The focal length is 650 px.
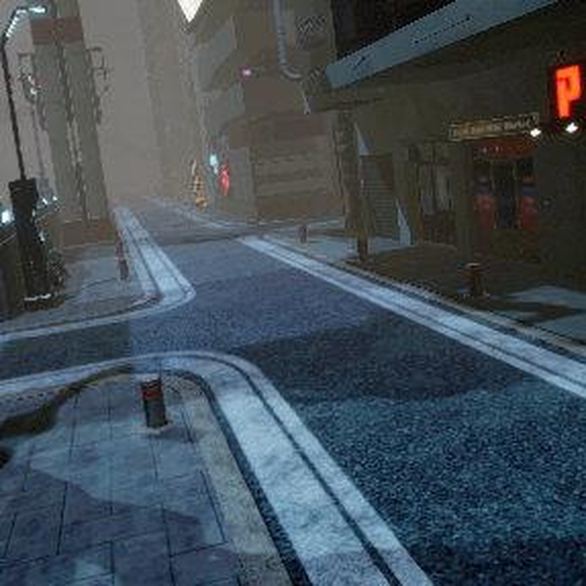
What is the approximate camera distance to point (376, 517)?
17.2ft

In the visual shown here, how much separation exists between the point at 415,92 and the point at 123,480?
41.5 feet

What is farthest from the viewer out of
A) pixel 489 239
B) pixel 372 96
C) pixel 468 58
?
pixel 372 96

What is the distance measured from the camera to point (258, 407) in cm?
771

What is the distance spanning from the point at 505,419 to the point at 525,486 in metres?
1.30

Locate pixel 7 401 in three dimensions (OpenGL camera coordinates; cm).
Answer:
(-390, -143, -888)

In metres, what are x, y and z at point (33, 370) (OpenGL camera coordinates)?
(-4.08, -1.18, -10.21)

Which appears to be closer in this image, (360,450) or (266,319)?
(360,450)

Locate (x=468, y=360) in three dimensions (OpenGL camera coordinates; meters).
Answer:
(2.19, -0.81, -8.50)

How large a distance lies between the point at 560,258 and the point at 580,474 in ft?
23.9

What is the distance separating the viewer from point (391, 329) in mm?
10232

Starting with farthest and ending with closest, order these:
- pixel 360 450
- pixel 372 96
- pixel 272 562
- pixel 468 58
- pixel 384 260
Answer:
pixel 372 96 > pixel 384 260 > pixel 468 58 > pixel 360 450 > pixel 272 562

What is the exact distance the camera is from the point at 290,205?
101ft

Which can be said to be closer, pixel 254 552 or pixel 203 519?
pixel 254 552

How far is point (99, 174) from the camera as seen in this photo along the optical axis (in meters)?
29.0

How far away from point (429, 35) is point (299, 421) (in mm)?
5628

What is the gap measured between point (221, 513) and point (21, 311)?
11313mm

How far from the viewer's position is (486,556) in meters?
4.67

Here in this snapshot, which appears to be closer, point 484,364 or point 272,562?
point 272,562

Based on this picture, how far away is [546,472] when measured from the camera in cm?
565

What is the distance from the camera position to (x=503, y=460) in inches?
233

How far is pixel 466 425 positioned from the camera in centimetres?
667

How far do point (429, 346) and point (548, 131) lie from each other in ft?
14.5
